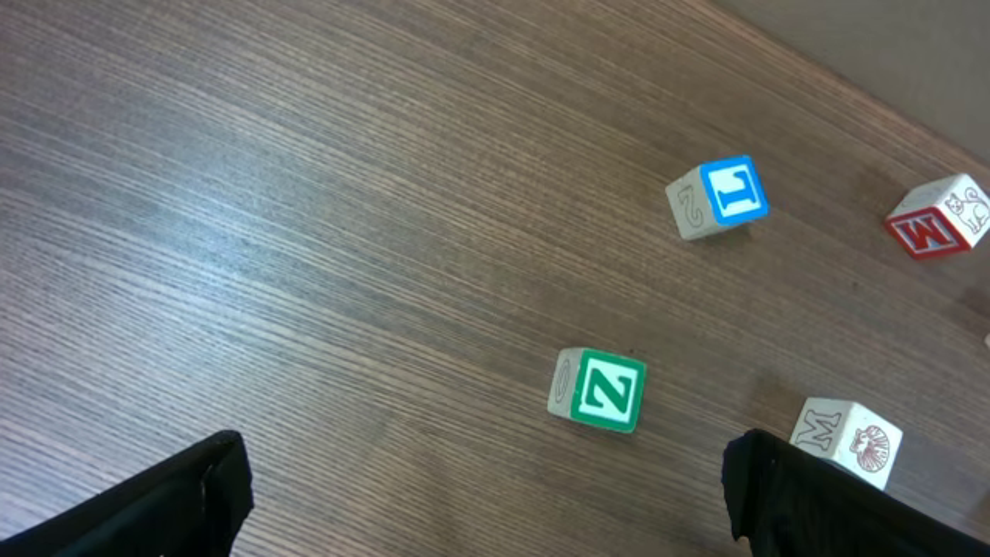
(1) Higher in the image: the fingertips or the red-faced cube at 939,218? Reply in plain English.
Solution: In the image, the red-faced cube at 939,218 appears higher than the fingertips.
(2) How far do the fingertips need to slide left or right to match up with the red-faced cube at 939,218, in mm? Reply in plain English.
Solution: To line the gripper up with the red-faced cube at 939,218, it needs to move 235 mm to the right.
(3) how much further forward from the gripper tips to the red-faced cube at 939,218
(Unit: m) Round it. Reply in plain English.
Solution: The axial distance from the jaws to the red-faced cube at 939,218 is 0.18 m.
